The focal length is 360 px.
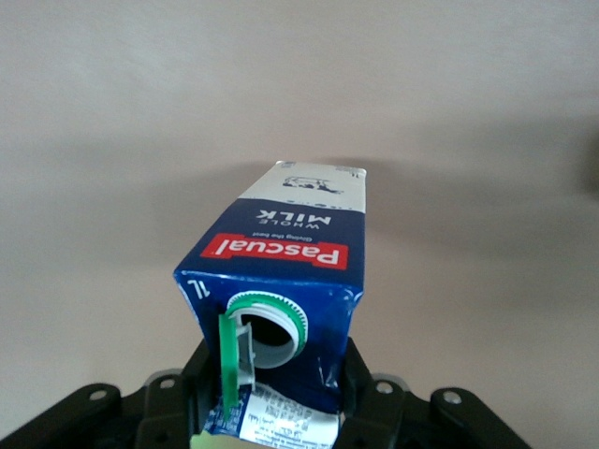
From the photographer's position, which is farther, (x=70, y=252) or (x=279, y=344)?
(x=70, y=252)

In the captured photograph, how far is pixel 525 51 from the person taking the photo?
1.107ft

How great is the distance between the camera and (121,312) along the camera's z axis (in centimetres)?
48.0

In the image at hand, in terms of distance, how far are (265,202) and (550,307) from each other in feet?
1.362

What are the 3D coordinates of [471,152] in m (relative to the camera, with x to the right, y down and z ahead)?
(0.175, -0.078, 0.374)

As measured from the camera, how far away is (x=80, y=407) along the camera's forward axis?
100 millimetres

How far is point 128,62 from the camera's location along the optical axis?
363 millimetres

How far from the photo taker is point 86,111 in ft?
1.261

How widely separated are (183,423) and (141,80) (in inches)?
14.53

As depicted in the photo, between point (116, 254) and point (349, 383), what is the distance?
16.02 inches

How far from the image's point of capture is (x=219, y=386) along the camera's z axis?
14.8cm

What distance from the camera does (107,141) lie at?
39.5cm

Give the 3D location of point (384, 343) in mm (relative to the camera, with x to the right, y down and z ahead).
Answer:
(106, 149, 469)

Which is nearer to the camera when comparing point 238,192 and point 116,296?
point 238,192

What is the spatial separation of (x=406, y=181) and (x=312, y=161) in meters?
0.104

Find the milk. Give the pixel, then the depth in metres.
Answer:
[282,271], 0.121 metres

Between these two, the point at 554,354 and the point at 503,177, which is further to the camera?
the point at 554,354

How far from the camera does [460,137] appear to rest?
37.0 centimetres
